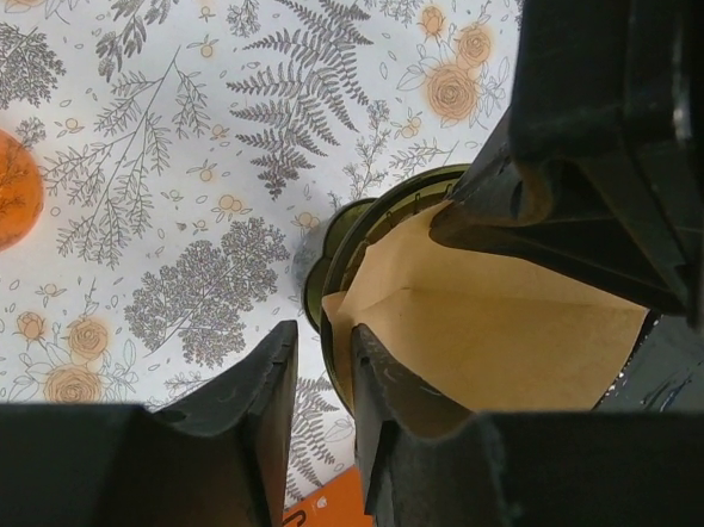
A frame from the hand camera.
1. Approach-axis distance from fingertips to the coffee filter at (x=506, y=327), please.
0.014 m.
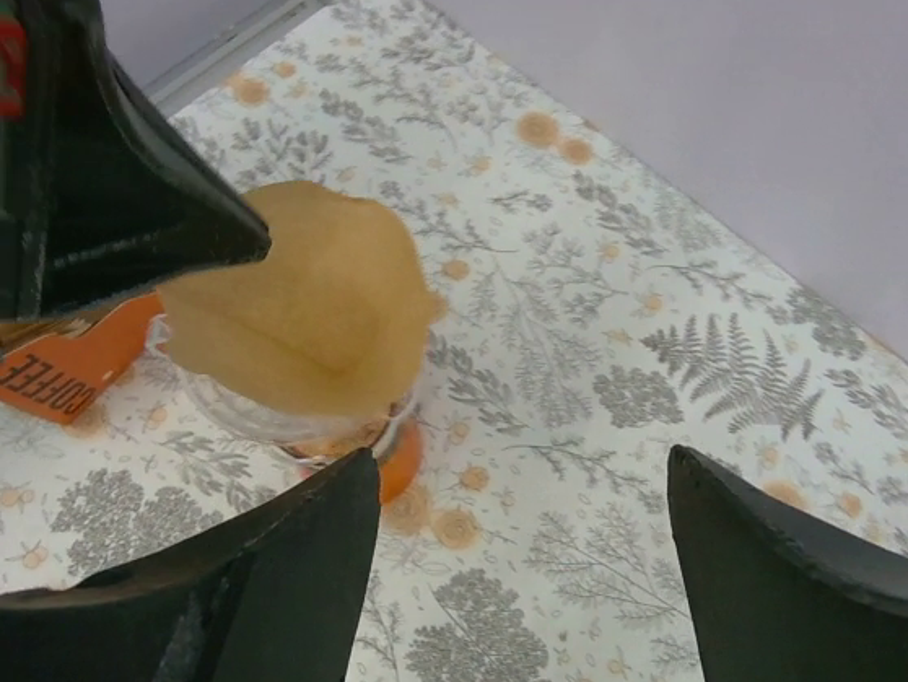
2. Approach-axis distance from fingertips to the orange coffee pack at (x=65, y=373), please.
0.183 m.
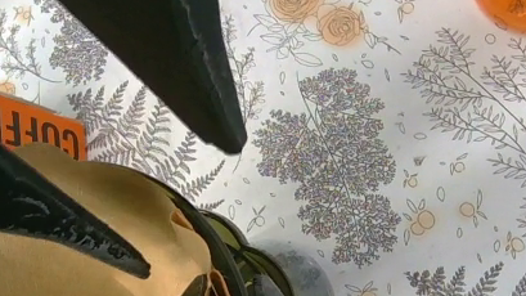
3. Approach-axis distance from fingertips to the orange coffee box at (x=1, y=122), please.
0.171 m.
